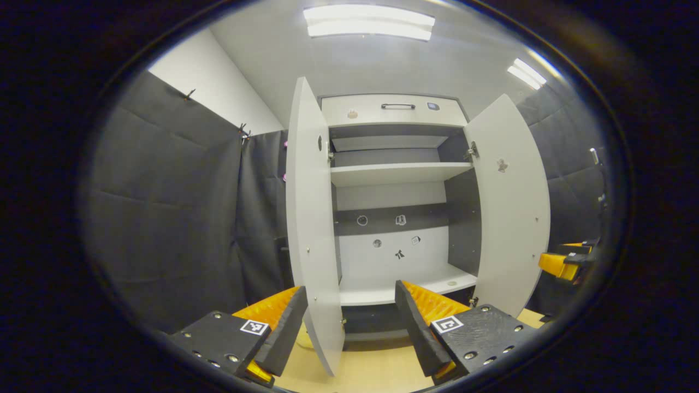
Taking 10 cm as the threshold, is the spot at <254, 188> beyond it from the camera? Answer: Yes
Is the spot at <250, 207> out past 33 cm from the camera? Answer: No
Distance of the spot at <265, 154> from the lens? Answer: Approximately 26.1 cm
How far is it from the spot at <265, 154> over to the spot at <250, 207>? Answer: Approximately 10.3 cm
